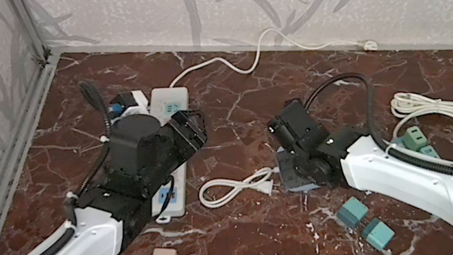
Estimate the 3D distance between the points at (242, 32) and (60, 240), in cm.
79.7
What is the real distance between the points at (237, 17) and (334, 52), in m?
0.26
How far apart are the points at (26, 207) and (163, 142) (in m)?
0.40
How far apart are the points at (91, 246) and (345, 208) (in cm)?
52.4
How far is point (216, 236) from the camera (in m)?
0.94
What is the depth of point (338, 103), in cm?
114.7
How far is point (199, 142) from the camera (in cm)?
78.8
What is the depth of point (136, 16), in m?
1.22
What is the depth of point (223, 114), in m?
1.13
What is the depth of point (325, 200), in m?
0.99
